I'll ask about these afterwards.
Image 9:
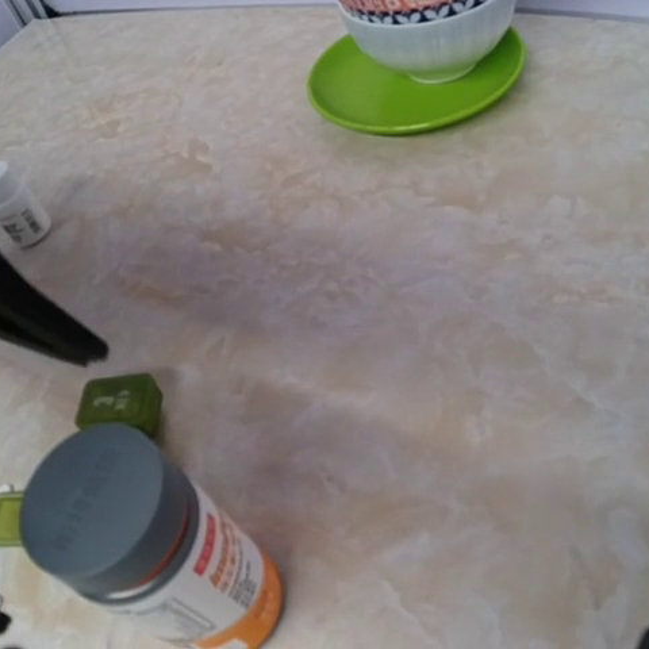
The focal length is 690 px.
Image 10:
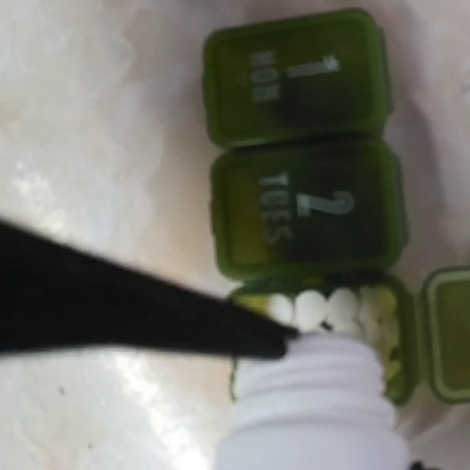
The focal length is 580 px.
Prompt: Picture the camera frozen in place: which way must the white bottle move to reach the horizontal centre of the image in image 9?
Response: right

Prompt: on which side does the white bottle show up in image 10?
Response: right

